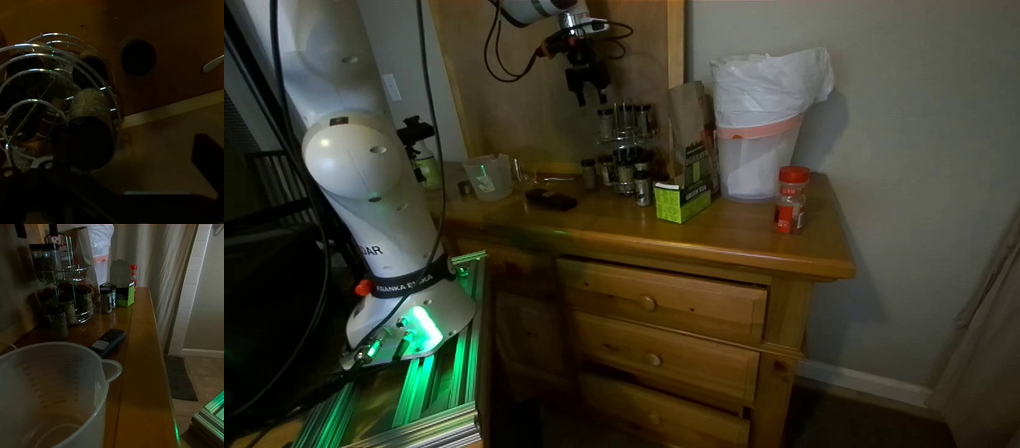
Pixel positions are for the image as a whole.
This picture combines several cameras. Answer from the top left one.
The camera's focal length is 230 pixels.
Prompt: What's the distance from my viewpoint to point (184, 40)? A rough figure will do.
Response: 379 mm

Prompt: Figure out whether point (214, 33) or the jar lids near (90, 143) is nearer the camera.
Response: the jar lids near (90, 143)

Prompt: depth from camera for point (177, 18)
A rough figure will do.
Response: 365 mm

Prompt: Does point (144, 177) appear closer to the camera than point (166, 66) in this picture? Reply YES or NO.
Response: YES

Prompt: How far away does point (111, 48) sit from the point where this was shot? A rough figure will do.
Response: 378 mm

Prompt: Let me know the depth of point (199, 67). A rough figure will do.
Response: 397 mm

